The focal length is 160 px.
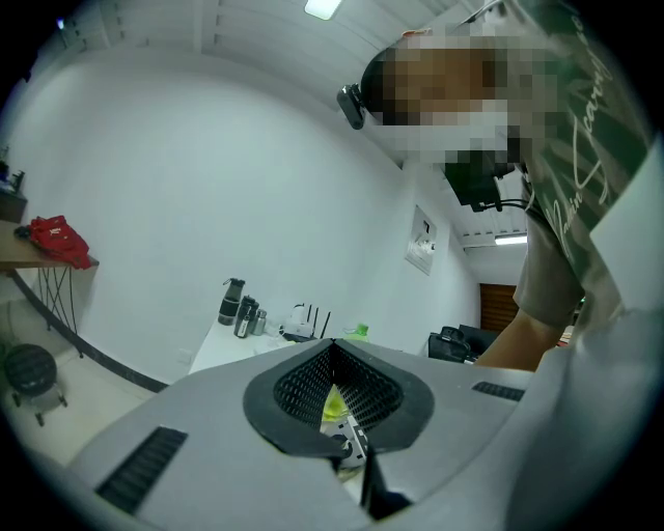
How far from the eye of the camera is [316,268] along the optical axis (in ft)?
3.70

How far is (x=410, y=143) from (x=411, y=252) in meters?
1.38

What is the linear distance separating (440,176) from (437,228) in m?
0.84

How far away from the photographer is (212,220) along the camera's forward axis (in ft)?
2.65

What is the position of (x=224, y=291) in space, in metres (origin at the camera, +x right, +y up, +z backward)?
(-0.658, -0.171, -0.851)

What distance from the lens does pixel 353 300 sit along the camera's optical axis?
1269 millimetres

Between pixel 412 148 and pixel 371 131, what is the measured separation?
548mm

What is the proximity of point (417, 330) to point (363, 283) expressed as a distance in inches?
30.01

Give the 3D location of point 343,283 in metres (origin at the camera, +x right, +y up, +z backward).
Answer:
(0.097, -0.154, -1.232)

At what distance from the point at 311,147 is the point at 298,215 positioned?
2.006 feet

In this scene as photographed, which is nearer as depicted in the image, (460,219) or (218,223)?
(218,223)

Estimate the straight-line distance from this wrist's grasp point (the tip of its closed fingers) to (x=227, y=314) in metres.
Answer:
0.85

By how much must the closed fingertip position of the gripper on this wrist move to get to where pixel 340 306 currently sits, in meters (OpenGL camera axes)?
(0.064, -0.281, -1.105)

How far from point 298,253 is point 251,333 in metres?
0.58

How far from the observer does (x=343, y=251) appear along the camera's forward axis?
123.5 cm

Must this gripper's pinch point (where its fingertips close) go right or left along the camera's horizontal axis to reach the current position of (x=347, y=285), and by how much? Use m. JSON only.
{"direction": "right", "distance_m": 0.115}

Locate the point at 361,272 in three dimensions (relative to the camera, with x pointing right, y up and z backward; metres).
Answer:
(0.253, -0.068, -1.313)

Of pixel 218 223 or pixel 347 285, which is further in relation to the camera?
pixel 347 285

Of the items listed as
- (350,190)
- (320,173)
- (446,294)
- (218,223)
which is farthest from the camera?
(446,294)

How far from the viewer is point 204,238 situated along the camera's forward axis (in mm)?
793

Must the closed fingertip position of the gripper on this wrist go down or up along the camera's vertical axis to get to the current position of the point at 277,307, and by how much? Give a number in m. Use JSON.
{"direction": "down", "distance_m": 0.235}

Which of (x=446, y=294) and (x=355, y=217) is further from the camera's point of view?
(x=446, y=294)

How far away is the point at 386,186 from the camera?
1.50 m

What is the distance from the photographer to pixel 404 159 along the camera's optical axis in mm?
1692

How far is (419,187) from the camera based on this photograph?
1474 millimetres

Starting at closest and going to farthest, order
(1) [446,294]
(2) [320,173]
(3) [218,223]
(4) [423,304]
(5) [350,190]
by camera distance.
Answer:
(3) [218,223] → (2) [320,173] → (5) [350,190] → (4) [423,304] → (1) [446,294]

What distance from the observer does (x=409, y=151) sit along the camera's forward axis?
1.62 m
